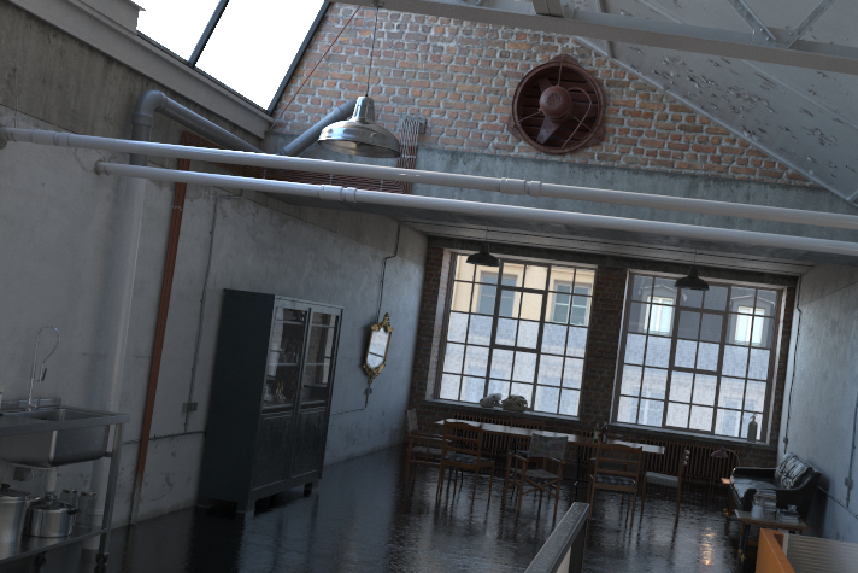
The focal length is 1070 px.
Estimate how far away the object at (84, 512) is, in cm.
824.8
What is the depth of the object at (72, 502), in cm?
826.6
